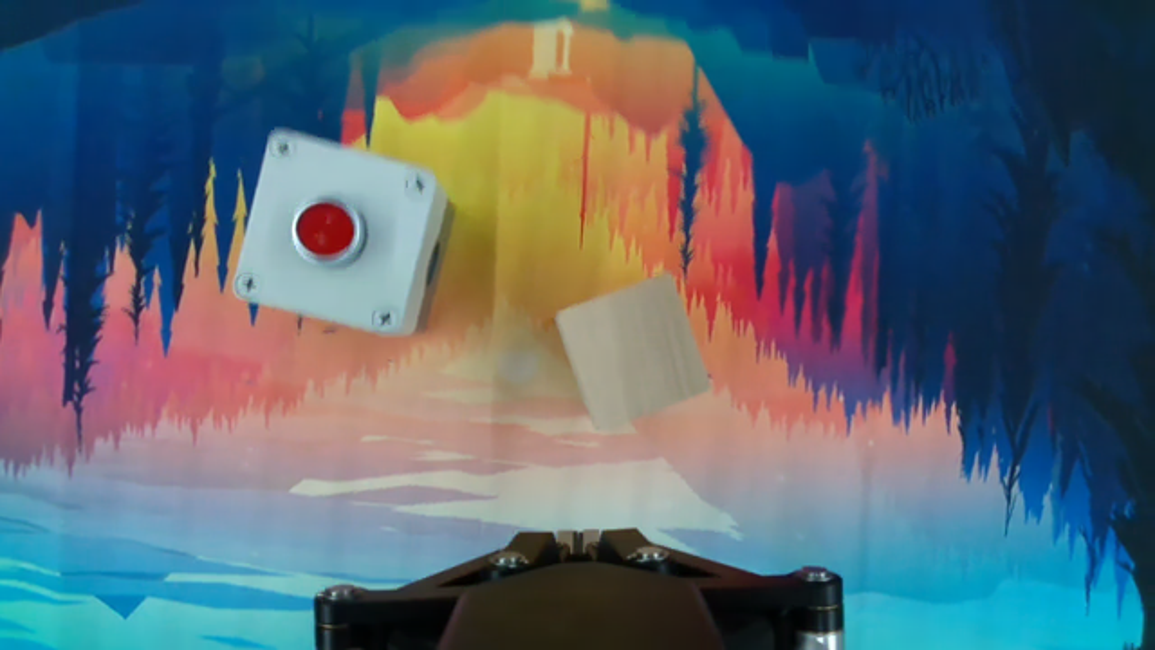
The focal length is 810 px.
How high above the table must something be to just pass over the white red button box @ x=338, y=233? roughly 0.096 metres
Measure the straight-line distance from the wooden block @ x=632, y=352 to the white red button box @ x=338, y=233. roughly 0.143 metres
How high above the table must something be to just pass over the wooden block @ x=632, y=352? roughly 0.057 metres
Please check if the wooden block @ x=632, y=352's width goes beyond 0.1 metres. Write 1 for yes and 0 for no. 0
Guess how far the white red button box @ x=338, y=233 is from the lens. roughly 0.340 metres
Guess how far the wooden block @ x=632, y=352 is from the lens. roughly 0.387 metres
